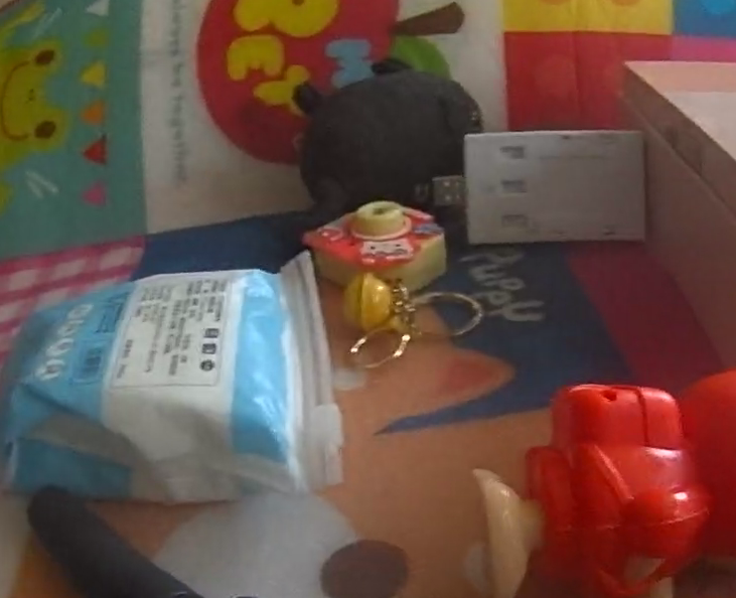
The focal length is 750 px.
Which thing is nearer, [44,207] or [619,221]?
[619,221]

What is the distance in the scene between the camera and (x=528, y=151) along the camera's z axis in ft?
1.04

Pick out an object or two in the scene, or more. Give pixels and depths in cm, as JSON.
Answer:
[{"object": "red figurine", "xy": [694, 492], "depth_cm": 14.0}, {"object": "white card", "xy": [555, 187], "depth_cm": 31.6}, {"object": "tissue pack", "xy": [160, 382], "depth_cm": 20.0}, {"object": "black plush", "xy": [392, 135], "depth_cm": 33.2}]

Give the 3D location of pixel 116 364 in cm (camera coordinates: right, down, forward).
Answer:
(-7.2, 1.6, 20.5)

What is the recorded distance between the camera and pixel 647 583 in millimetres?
143

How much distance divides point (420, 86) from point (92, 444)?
221 millimetres

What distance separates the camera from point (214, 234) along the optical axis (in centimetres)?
39.0

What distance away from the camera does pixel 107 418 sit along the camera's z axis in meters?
0.20

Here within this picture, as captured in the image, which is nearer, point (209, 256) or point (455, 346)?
point (455, 346)

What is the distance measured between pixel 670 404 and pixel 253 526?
0.387ft

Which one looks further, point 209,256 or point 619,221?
point 209,256

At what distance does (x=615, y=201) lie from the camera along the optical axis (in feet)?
1.02

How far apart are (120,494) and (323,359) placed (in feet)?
0.24

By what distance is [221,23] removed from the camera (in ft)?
1.31

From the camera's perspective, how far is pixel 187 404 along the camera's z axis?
196 millimetres

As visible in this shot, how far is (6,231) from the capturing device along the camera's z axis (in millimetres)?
400

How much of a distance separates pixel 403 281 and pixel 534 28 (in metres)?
0.19

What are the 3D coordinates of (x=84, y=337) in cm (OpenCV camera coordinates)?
(-8.6, 0.9, 21.6)
